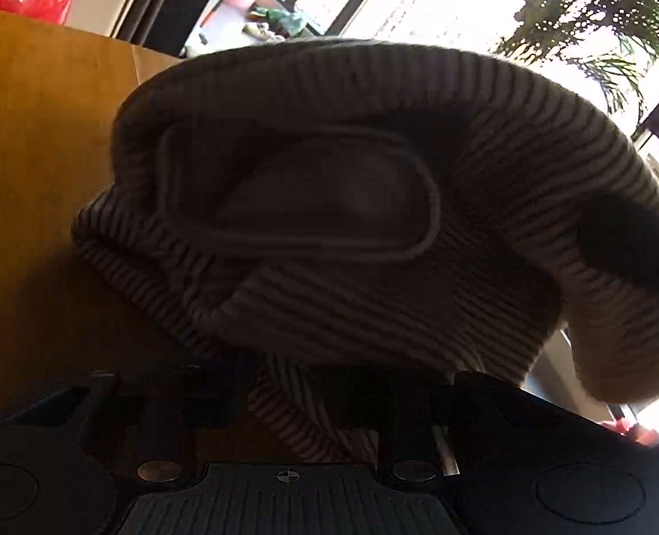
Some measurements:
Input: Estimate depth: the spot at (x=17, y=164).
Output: Approximately 6.3 in.
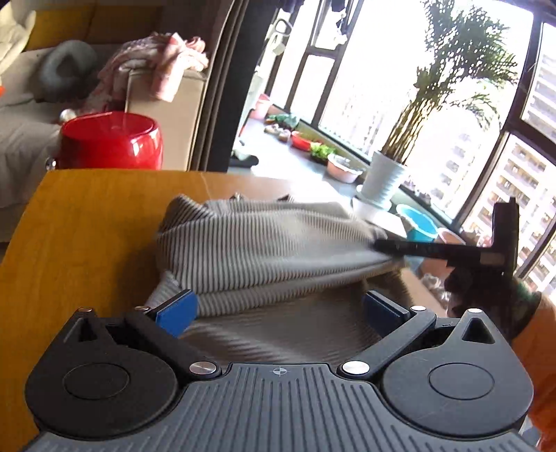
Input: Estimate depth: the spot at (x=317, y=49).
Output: Approximately 108.9 in.
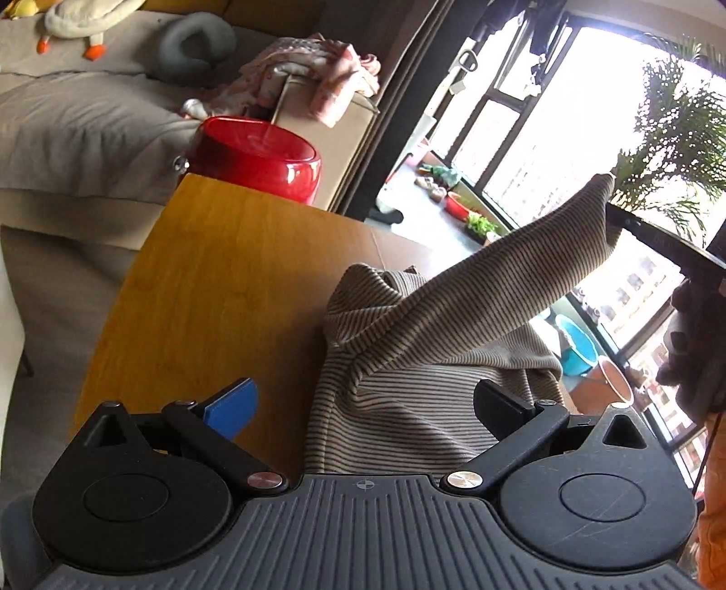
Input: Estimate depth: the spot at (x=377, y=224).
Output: Approximately 73.7 in.
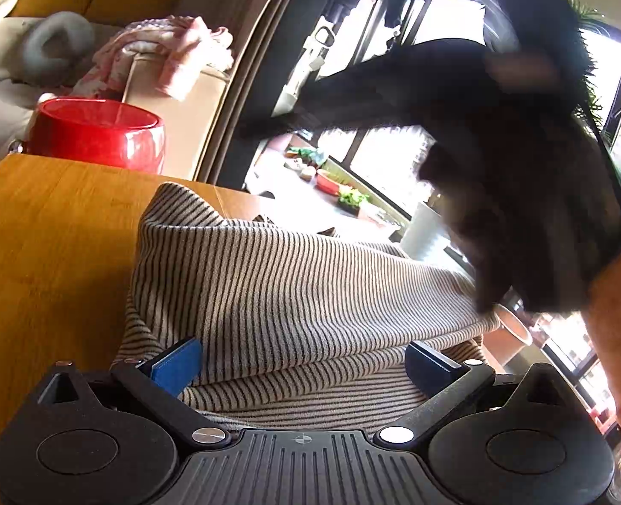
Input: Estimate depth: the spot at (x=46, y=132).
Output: Approximately 11.6 in.
